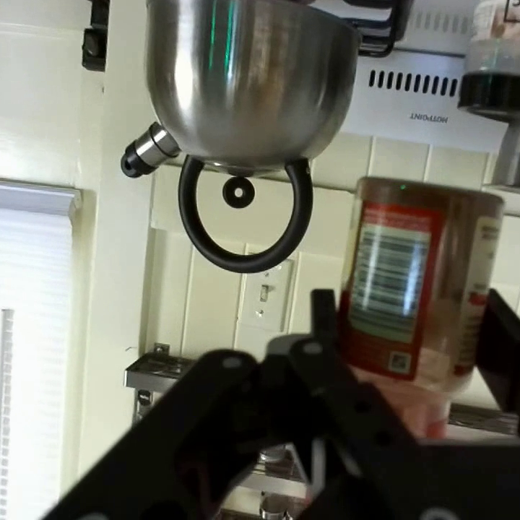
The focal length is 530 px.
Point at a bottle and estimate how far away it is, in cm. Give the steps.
Pixel: (393, 282)
Endpoints: (394, 388), (433, 184)
Size in pixels = √((433 − 394)² + (388 − 184)²) = 208 px
Real size ≈ 5.5 cm
Depth = focal length × real size ÷ size in pixels = 530 × 5.5 ÷ 208 = 14.0 cm
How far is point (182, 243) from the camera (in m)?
0.832
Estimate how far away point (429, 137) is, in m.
0.679
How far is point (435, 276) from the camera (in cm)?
13.7
